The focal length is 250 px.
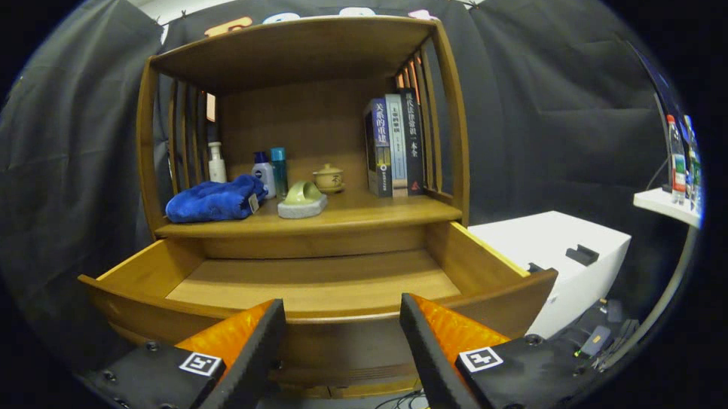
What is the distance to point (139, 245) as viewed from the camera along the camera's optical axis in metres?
0.828

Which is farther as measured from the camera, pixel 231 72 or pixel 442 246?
pixel 231 72

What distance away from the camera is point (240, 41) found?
1.030ft

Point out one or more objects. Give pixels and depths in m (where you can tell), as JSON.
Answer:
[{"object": "white pump bottle", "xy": [217, 163], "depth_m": 0.564}, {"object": "countertop", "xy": [382, 212], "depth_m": 0.416}, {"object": "folded blue cloth", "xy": [215, 199], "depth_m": 0.383}, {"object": "white box", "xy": [556, 254]}, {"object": "small lidded pot", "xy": [329, 179], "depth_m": 0.620}]

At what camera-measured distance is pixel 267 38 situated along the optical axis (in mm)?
331

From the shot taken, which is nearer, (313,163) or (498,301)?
(498,301)

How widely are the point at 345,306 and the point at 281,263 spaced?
202mm

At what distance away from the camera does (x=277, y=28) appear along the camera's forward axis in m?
0.300

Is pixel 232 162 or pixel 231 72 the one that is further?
pixel 232 162

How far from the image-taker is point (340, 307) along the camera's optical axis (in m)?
0.331

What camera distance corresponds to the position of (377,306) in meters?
0.331

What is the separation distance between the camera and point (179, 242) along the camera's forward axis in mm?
387

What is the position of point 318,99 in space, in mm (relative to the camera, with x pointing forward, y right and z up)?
(655, -128, 356)

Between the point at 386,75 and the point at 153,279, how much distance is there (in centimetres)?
79.8

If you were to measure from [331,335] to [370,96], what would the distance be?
0.706 metres

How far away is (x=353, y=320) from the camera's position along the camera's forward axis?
143 millimetres

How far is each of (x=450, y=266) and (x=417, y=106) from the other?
0.388 metres

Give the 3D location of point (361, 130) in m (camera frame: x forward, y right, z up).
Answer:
(0.692, -0.005, 0.247)
